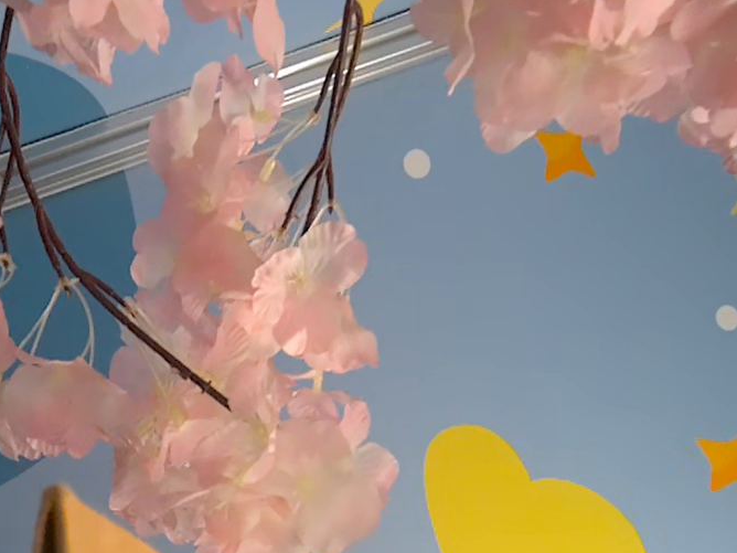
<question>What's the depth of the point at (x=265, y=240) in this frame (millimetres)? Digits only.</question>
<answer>282</answer>
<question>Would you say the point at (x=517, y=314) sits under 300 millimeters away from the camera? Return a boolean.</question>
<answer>false</answer>
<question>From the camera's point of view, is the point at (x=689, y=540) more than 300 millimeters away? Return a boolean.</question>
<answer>true</answer>
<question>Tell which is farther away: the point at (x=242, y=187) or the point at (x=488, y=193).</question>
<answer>point at (x=488, y=193)</answer>
